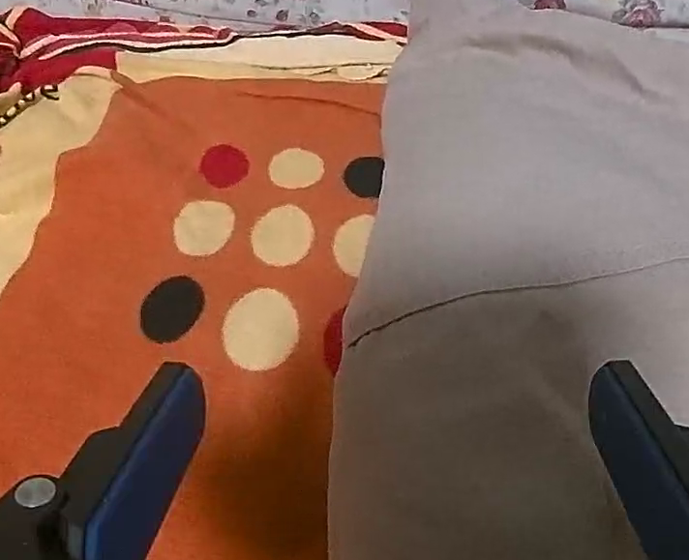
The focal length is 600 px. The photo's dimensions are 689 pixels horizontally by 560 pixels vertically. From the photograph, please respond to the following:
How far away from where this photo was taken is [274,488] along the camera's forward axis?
190 mm

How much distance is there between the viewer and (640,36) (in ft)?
0.710

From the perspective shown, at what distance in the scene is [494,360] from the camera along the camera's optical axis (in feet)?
0.444

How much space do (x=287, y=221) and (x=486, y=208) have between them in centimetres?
12.2

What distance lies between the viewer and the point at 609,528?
4.12 inches

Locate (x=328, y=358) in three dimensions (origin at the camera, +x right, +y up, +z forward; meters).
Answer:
(-0.006, -0.029, 0.222)

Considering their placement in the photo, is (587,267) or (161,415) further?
(587,267)

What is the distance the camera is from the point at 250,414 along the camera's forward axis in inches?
8.12

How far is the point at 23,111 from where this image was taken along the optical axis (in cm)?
33.4

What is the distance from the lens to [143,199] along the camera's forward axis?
274 millimetres

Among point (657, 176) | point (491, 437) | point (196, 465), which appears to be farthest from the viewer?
point (196, 465)

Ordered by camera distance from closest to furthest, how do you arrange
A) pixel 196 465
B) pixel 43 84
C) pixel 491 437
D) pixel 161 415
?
pixel 161 415, pixel 491 437, pixel 196 465, pixel 43 84

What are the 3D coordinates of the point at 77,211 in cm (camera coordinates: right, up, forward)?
(-13.0, 3.0, 26.9)

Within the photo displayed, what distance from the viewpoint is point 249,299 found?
0.783 feet

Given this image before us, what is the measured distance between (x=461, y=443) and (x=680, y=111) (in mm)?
156

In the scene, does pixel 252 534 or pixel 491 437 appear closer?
pixel 491 437

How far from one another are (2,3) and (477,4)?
0.407 m

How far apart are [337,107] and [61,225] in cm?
17.2

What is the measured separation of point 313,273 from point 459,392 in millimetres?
125

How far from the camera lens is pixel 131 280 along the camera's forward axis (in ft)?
0.804

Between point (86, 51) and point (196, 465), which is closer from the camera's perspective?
point (196, 465)

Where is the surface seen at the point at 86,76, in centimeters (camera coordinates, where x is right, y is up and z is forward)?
(-18.1, 13.4, 36.8)

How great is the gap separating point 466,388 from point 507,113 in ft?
0.354
